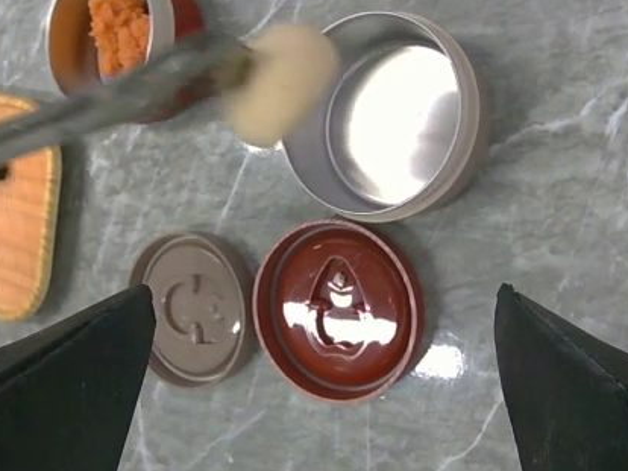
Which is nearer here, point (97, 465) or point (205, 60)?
point (97, 465)

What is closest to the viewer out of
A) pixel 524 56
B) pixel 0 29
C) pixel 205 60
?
pixel 205 60

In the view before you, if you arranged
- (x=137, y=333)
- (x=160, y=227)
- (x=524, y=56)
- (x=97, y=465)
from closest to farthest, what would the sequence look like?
(x=97, y=465)
(x=137, y=333)
(x=524, y=56)
(x=160, y=227)

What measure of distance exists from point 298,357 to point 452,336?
4.26 inches

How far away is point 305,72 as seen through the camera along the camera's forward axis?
9.75 inches

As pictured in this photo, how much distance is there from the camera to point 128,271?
49.5 centimetres

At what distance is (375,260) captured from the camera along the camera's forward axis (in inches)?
14.59

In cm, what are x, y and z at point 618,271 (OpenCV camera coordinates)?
(16.2, 1.9, 31.0)

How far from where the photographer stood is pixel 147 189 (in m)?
0.481

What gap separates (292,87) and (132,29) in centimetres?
22.5

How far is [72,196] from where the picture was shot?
1.726ft

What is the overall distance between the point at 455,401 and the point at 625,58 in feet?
0.708

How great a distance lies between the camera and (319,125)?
1.238ft

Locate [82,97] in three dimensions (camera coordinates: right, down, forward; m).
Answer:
(-0.096, -0.057, 0.251)

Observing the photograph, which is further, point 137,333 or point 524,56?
point 524,56

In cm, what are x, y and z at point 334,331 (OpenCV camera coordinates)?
(1.4, 6.3, 39.2)

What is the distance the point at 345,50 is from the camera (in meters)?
0.353

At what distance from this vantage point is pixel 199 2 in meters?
0.447

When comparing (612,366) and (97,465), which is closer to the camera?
(612,366)

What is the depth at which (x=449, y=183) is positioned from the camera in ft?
1.021

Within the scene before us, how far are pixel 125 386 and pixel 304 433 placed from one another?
0.990ft

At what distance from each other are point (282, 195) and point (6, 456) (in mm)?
333

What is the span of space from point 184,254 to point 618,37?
0.319 metres
